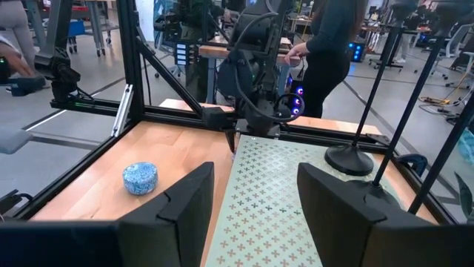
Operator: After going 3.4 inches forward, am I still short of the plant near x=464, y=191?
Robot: yes
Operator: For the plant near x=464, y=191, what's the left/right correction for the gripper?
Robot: 25.2 centimetres right
